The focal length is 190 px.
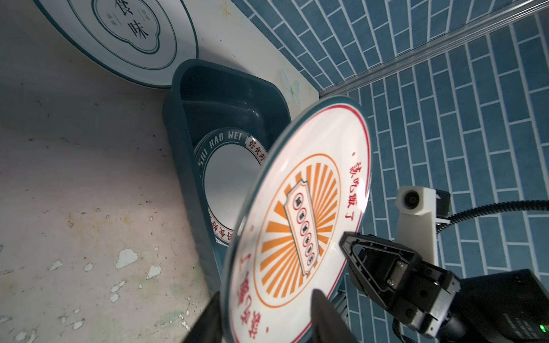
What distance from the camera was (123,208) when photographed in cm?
22.0

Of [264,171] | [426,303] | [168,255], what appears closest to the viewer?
[264,171]

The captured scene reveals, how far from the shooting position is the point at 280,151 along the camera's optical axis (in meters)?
0.08

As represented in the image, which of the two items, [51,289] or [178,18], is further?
[178,18]

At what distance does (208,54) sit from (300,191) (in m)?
0.34

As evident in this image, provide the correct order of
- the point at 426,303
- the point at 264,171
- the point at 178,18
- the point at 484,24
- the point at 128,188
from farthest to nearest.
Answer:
the point at 484,24 > the point at 178,18 > the point at 128,188 > the point at 426,303 > the point at 264,171

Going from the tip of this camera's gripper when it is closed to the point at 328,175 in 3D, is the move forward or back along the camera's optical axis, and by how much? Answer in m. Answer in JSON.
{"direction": "forward", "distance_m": 0.050}

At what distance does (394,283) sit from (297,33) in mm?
584

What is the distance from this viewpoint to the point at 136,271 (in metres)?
0.22

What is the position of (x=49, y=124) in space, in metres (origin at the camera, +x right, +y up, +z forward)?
(-0.206, 0.057, 0.182)

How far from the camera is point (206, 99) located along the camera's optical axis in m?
0.31

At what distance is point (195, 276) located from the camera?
27.8 centimetres

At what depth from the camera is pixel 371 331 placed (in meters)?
0.66

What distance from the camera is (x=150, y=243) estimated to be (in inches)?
9.37

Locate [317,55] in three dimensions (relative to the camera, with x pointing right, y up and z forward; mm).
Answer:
(157, 387, 601)

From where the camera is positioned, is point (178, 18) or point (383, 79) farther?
point (383, 79)

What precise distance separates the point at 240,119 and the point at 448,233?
2.158 ft

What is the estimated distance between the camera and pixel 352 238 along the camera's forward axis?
0.20 m

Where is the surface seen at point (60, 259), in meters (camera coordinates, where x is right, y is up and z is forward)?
(-0.193, -0.061, 0.178)

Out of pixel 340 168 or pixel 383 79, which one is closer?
pixel 340 168

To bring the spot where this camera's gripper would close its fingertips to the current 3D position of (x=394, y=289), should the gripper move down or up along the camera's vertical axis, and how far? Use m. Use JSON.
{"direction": "down", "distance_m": 0.044}

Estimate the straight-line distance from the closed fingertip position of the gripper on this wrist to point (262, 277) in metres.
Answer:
0.01

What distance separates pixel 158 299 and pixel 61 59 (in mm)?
265

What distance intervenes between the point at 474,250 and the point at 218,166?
708 mm

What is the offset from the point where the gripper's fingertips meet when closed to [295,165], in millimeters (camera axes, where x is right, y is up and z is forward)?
(16, 62, 10)

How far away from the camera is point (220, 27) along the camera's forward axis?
0.37 meters

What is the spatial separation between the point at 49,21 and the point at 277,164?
0.868 feet
